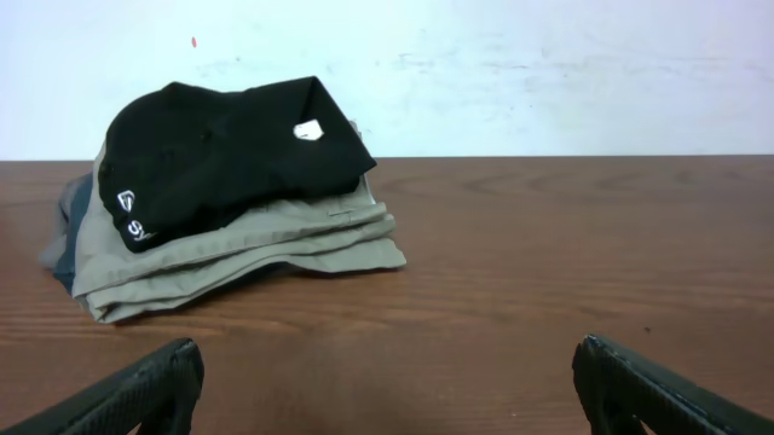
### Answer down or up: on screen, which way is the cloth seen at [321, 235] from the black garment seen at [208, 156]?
Down

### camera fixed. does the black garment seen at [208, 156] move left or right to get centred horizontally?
Right

